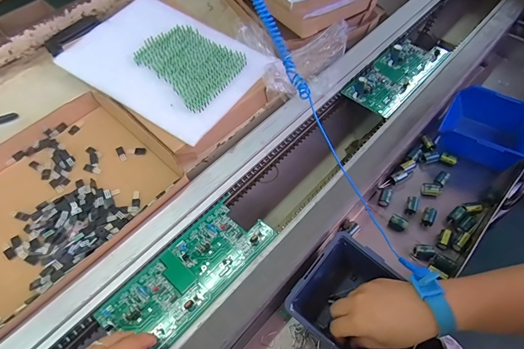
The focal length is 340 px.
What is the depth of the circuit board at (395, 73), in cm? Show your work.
Opposite edges: (371, 111), (437, 45)
Physical span ≈ 16.7 cm
Span in pixels = √((437 − 371)² + (111 − 45)²) = 93 px
Distance = focal length × physical span ÷ span in pixels = 340 × 16.7 ÷ 93 = 61.1 cm
